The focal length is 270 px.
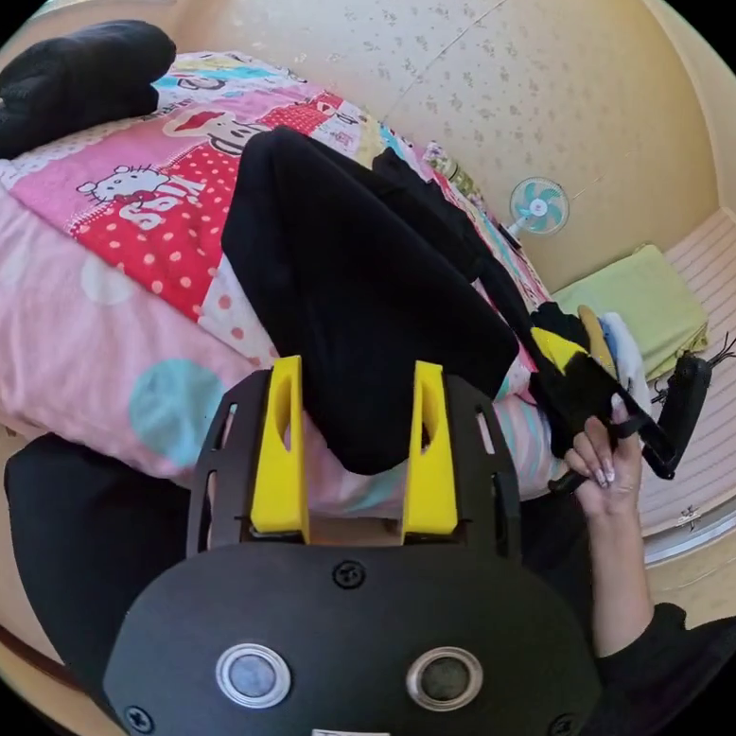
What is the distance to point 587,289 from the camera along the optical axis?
5.404 feet

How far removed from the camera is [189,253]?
16.0cm

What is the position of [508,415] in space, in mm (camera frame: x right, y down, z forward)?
(188, 63, 325)

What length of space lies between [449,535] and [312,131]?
0.734 m

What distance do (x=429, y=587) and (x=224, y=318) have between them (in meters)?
0.174

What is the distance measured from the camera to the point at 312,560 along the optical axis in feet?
0.156

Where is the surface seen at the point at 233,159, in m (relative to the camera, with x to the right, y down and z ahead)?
(-0.172, -0.268, 0.254)

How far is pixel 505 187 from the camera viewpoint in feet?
4.304

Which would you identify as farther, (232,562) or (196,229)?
(196,229)

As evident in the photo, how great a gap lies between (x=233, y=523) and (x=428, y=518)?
5.3 cm

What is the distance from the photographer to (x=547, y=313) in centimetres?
77.0

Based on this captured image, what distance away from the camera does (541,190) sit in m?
1.133

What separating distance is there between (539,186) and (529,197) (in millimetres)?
92

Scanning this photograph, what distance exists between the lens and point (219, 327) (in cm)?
15.4

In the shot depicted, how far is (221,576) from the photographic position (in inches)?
1.65

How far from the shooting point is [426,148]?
1.168 metres

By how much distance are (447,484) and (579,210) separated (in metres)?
2.186

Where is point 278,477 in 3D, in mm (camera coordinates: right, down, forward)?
(-26, 32, 72)

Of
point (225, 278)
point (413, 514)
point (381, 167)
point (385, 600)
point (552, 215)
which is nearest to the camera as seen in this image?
point (385, 600)

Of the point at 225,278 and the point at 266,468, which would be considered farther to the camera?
the point at 225,278

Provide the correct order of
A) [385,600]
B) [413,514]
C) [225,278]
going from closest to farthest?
[385,600] < [413,514] < [225,278]

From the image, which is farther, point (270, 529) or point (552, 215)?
point (552, 215)

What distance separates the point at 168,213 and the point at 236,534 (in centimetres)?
24.4
